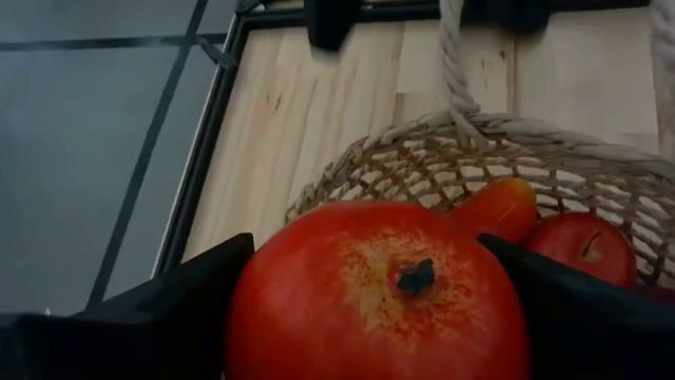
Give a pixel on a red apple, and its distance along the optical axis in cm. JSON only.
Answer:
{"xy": [377, 296], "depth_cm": 6.9}

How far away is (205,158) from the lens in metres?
0.489

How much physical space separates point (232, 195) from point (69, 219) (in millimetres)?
1724

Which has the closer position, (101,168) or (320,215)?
(320,215)

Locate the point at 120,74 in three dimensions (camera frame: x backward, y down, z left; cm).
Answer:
(-197.9, -69.7, 128.4)

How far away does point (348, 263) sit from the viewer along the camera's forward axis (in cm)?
7.3

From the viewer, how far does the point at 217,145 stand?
1.636ft

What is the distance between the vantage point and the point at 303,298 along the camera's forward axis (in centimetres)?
6.8

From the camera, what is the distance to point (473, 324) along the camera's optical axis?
0.068m

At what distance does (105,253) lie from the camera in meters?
1.586

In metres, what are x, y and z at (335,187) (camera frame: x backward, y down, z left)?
(-0.226, -0.004, 0.003)

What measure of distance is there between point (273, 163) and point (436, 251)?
1.331 feet

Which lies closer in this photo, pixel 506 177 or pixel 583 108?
pixel 506 177

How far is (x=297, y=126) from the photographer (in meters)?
0.472

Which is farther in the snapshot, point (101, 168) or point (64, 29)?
point (64, 29)

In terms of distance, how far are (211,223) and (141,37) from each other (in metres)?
2.140

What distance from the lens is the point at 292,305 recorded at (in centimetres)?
6.8

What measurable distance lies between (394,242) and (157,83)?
216.2cm
